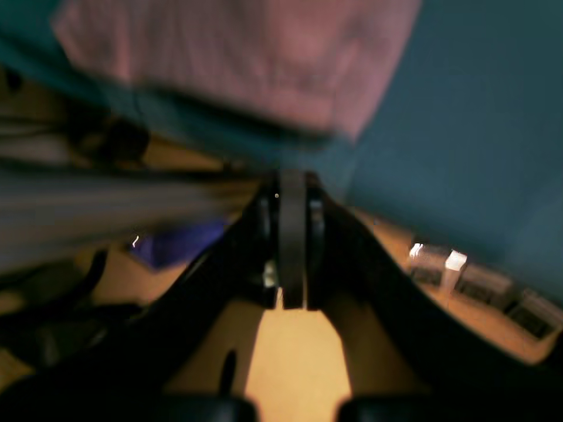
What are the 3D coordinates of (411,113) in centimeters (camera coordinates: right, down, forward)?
(6.9, -5.2, 16.7)

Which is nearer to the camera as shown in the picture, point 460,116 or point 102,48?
point 460,116

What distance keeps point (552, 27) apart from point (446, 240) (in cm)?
11.0

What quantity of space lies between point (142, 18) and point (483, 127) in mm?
236

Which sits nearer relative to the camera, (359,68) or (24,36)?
(359,68)

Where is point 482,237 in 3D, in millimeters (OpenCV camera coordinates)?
(104, 14, 159)

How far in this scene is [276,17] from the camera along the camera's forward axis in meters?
0.19

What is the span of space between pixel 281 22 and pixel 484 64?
0.372ft

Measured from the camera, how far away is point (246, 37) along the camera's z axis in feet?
0.66

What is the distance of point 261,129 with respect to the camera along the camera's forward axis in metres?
0.21

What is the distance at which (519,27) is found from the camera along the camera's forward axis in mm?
145

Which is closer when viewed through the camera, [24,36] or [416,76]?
[416,76]

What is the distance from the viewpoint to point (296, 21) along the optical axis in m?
0.19

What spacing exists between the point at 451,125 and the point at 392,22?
0.206ft

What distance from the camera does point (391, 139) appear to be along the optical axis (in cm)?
17.3

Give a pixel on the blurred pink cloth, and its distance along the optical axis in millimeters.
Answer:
[252, 59], 202 millimeters

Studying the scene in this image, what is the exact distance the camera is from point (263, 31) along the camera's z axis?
0.642ft

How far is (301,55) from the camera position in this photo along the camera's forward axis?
18.8cm
